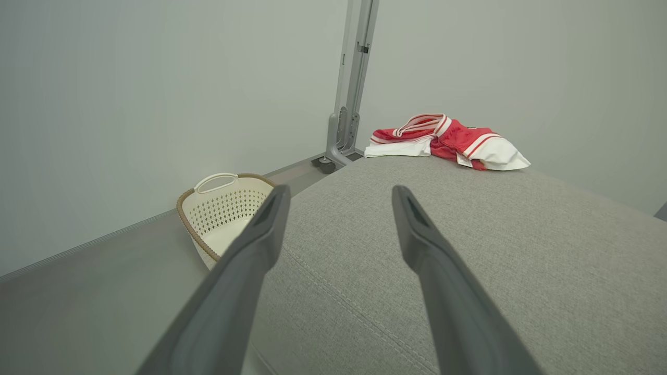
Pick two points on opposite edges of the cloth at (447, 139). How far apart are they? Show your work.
Real span ≈ 24.9 cm
Edges: (374, 131), (515, 148)
Span in the image = √((515 - 374)² + (148 - 131)²) = 142 px
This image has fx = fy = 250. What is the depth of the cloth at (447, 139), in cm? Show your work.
Depth = focal length · real span / span in the image = 250 · 24.9 / 142 = 43.8 cm
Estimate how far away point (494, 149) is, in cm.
41.6
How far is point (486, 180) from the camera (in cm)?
39.5
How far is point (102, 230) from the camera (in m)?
0.51
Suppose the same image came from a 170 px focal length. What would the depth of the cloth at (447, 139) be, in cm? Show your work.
Depth = focal length · real span / span in the image = 170 · 24.9 / 142 = 29.8 cm
